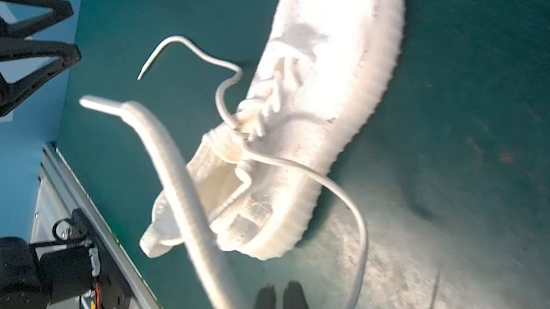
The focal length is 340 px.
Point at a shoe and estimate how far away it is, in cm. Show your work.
Pixel: (325, 66)
Edge pixels: (259, 62), (366, 120)
Apparent span = √((366 - 259)² + (120 - 62)²) = 122 px
True span ≈ 8.0 cm
Distance = focal length × true span / apparent span = 340 × 8.0 / 122 = 22.3 cm
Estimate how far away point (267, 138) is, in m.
0.221
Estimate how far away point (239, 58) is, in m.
0.321
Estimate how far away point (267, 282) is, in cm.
28.6
